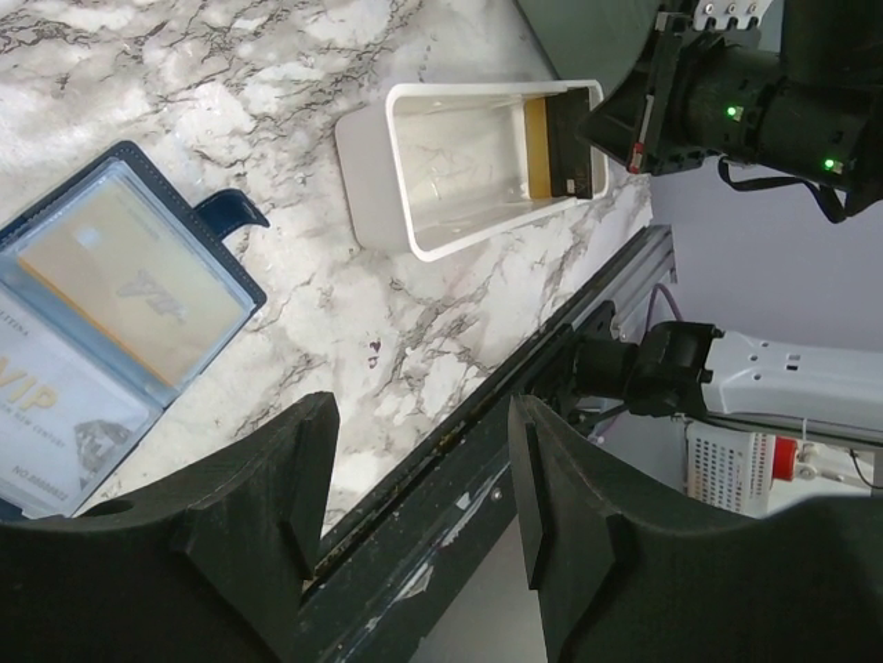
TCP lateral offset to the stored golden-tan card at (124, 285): 0.139 m to the left
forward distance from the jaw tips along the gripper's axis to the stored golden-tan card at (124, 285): 0.094 m
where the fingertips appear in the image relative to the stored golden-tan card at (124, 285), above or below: below
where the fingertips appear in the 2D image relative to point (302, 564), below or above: above
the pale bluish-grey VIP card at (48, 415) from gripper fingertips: 0.180 m
